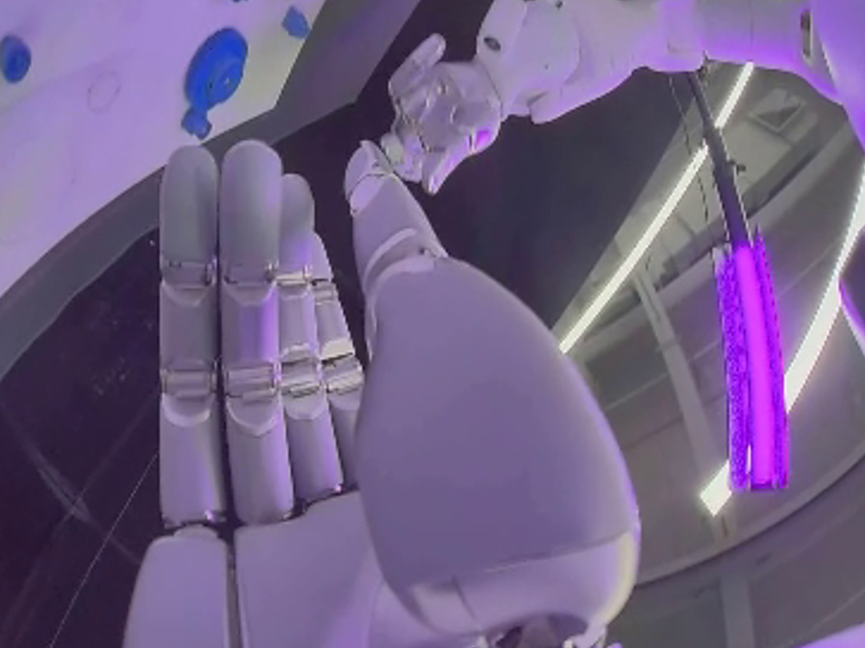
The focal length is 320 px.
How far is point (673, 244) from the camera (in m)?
2.61
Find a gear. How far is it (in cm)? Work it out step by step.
Location: (213, 67)
Edges: (196, 111), (235, 32)
Span in pixels = √((235 − 196)² + (111 − 32)²) = 88 px
Actual span ≈ 5.8 cm
Depth = focal length × actual span / span in pixels = 320 × 5.8 / 88 = 21.1 cm
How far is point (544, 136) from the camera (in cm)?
103.8
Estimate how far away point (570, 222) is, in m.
1.17
